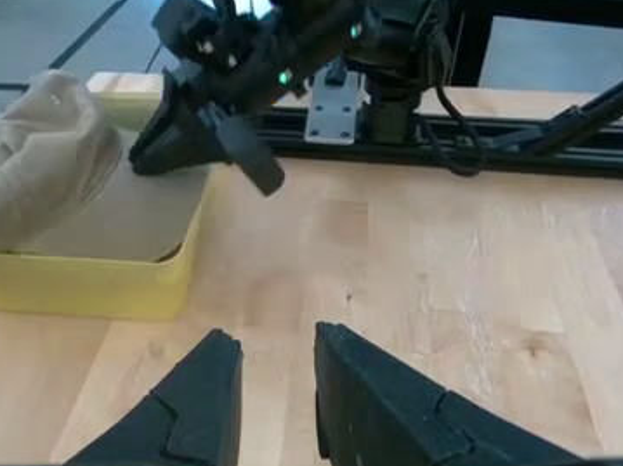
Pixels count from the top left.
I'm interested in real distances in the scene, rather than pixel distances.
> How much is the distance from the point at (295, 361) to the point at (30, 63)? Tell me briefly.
About 119.0 inches apart.
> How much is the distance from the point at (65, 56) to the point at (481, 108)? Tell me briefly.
About 111.3 inches apart.
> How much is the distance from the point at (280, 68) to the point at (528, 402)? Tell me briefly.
About 10.9 inches apart.
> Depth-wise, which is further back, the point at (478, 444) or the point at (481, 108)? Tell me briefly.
Farther: the point at (481, 108)
